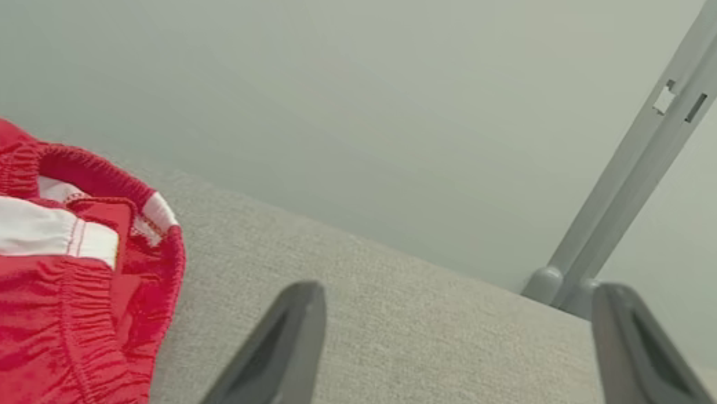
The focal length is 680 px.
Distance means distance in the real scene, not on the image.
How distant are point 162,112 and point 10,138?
0.41 metres

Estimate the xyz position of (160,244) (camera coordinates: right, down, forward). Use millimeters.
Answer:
(-94, 21, 333)

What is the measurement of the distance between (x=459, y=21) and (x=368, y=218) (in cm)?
23.4

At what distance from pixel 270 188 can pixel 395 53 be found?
7.87 inches

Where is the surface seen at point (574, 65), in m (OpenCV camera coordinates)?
(0.219, -0.139, 0.669)

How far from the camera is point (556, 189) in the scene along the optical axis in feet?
2.39

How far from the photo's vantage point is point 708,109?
0.68 metres

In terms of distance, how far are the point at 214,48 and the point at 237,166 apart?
0.12 meters

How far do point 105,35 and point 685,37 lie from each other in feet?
1.86

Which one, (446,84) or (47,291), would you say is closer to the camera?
(47,291)

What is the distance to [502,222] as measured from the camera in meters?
0.75

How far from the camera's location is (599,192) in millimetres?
724

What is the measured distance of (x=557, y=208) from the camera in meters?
0.74

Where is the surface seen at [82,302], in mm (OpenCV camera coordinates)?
(-100, 37, 253)

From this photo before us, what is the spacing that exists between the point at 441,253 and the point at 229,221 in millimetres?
410

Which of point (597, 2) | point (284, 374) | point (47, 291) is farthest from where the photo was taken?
point (597, 2)

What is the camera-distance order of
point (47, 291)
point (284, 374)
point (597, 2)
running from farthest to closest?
point (597, 2) → point (47, 291) → point (284, 374)

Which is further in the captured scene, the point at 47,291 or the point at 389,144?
the point at 389,144

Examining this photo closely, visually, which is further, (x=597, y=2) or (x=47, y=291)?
(x=597, y=2)

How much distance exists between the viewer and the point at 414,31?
0.67 m

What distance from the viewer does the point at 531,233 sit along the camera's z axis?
2.477ft

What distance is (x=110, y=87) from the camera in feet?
2.33

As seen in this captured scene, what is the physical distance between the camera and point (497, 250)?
766mm
